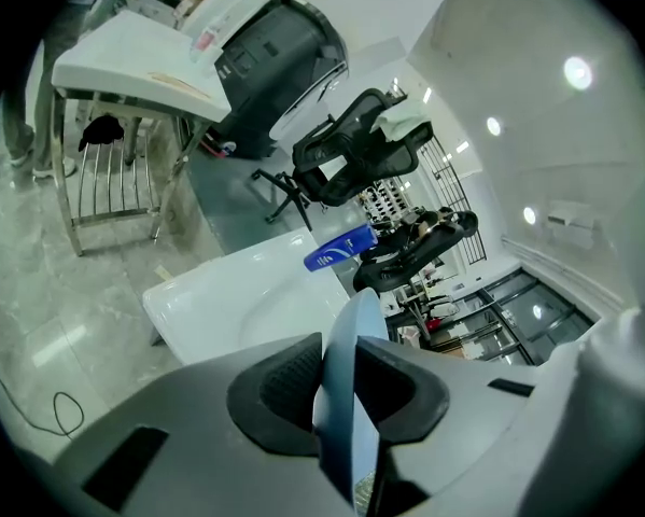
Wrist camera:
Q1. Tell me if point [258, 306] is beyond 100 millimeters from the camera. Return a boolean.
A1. true

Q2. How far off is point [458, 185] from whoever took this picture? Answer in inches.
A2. Around 165.2 inches.

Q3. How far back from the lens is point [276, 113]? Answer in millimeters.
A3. Maybe 843 millimeters.

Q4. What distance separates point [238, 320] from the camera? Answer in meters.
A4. About 0.211 meters.

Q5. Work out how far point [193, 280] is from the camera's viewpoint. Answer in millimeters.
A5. That's 174 millimeters.

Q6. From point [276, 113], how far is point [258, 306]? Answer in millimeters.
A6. It comes to 1207 millimeters.

